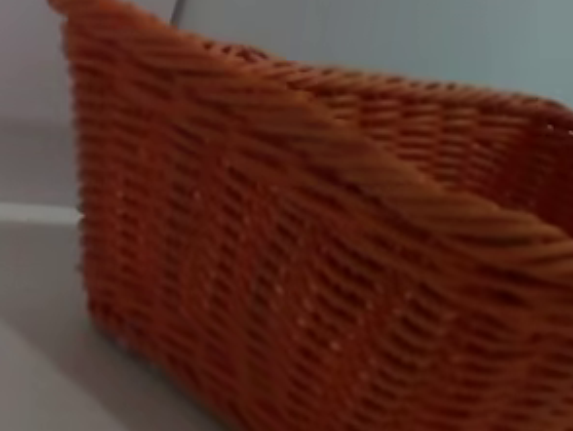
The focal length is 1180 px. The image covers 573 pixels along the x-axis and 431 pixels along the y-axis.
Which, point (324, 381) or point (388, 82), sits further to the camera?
point (388, 82)

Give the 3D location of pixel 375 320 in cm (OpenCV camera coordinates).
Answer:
(2.5, 3.0, 33.6)

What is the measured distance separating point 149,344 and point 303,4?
0.789ft

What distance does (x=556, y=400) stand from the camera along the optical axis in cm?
36.8

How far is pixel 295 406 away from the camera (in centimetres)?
37.0

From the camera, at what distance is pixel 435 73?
680 mm

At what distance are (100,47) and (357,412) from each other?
14.8 centimetres

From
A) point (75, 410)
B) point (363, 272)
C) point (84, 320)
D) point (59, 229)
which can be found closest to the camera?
point (363, 272)

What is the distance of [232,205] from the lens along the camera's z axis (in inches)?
14.50

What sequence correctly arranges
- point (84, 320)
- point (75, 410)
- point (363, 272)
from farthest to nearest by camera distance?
point (84, 320)
point (75, 410)
point (363, 272)

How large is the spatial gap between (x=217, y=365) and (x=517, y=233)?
0.129 metres

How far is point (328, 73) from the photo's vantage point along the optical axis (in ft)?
1.801

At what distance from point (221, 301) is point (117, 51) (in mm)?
87

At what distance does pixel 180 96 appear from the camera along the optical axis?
0.374 m

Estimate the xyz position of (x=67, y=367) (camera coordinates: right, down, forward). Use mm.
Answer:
(-75, 53, 419)

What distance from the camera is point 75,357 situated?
16.82 inches

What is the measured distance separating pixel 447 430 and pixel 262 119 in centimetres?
10.8

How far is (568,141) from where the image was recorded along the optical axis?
0.631m

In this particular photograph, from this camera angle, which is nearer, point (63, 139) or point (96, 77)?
point (96, 77)

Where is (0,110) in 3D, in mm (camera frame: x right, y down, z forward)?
(-124, -46, 540)

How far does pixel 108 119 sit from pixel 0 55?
0.138m

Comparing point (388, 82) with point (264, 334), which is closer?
point (264, 334)

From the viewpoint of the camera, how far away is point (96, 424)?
0.386 m
